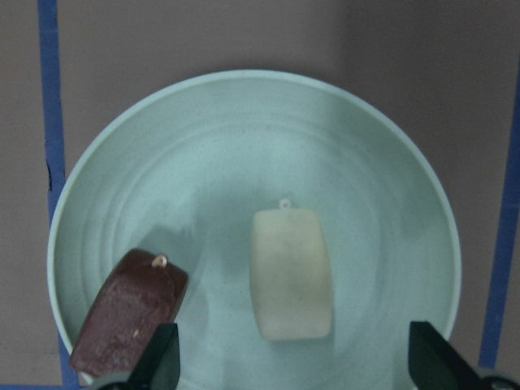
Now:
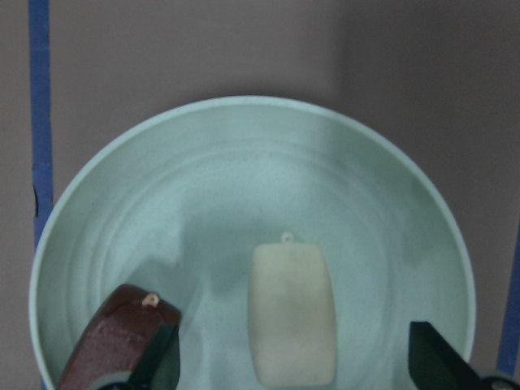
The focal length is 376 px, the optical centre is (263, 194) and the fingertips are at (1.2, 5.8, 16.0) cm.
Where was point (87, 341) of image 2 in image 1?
[102, 298]
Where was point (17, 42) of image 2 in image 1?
[27, 26]
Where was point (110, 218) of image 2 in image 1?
[119, 190]
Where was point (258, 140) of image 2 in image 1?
[256, 112]
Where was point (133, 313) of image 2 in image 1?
[144, 273]
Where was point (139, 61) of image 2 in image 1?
[143, 41]
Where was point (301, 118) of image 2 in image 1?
[295, 90]
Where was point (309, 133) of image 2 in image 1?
[303, 105]
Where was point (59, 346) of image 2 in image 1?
[75, 310]
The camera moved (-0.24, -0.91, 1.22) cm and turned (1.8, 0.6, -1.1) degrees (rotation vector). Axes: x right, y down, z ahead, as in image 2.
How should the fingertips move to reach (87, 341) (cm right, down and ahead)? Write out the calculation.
Same point in image 1: (102, 298)
Lens distortion: small
Corrected for the turn = (102, 298) rotated by (-1.8, -0.6, 1.1) degrees = (94, 308)
Shift in y = 308 − 341 = -33 px
Pixels from centre = 308 − 194 = 114 px
Depth = (focal length × move down − pixels from centre × move ahead) ÷ shift = (376 × (-0.91) − 114 × 1.22) ÷ (-33) = (-342.16 − 139.08) ÷ (-33) = -481.24 ÷ (-33) = 14.6 cm
Right of the camera = (x − centre x) × depth ÷ focal length = (87 − 263) × 14.6 ÷ 376 = -6.8 cm
Down from the camera = (y − centre y) × depth ÷ focal length = (341 − 194) × 14.6 ÷ 376 = 5.7 cm
Offset = (right, down, depth) − fingertips = (-6.8, 5.7, 14.6) − (1.2, 5.8, 16.0) = (-8.0, -0.1, -1.4) cm
Between the fingers? no
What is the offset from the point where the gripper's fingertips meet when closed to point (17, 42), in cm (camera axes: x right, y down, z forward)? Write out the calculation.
Same point in image 1: (27, 26)
Lens distortion: small
Corrected for the turn = (27, 26) rotated by (-1.8, -0.6, 1.1) degrees = (28, 34)
Shift in x = 28 − 17 = 11 px
Pixels from centre = 28 − 263 = -235 px
Depth = (focal length × move right − pixels from centre × move ahead) ÷ shift = (376 × (-0.24) − (-235) × 1.22) ÷ 11 = (-90.24 − (-286.7)) ÷ 11 = 196.46 ÷ 11 = 17.9 cm
Right of the camera = (x − centre x) × depth ÷ focal length = (17 − 263) × 17.9 ÷ 376 = -11.7 cm
Down from the camera = (y − centre y) × depth ÷ focal length = (42 − 194) × 17.9 ÷ 376 = -7.2 cm
Offset = (right, down, depth) − fingertips = (-11.7, -7.2, 17.9) − (1.2, 5.8, 16.0) = (-12.9, -13.0, 1.9) cm
Between the fingers? no
